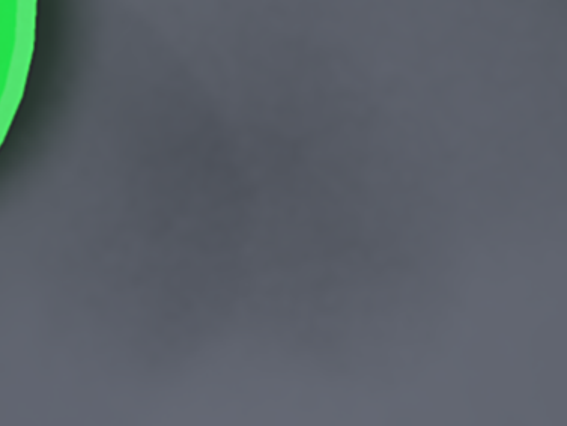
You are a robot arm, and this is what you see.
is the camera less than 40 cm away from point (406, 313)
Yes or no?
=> yes
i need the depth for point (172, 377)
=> around 16.1 cm
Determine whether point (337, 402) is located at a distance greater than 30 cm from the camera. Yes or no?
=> no
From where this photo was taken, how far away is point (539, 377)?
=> around 16.8 cm
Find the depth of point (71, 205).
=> around 15.4 cm
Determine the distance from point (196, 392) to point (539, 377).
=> around 7.1 cm
